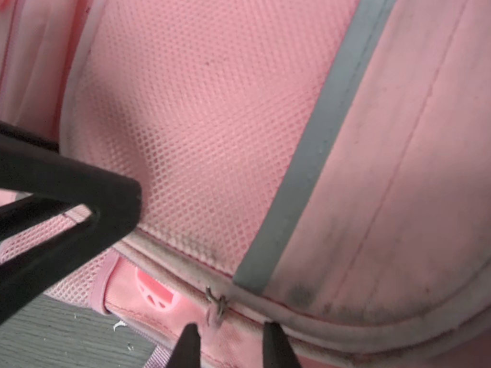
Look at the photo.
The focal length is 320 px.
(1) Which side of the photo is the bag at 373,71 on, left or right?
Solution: right
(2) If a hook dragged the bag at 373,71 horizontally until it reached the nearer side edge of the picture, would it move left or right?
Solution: right
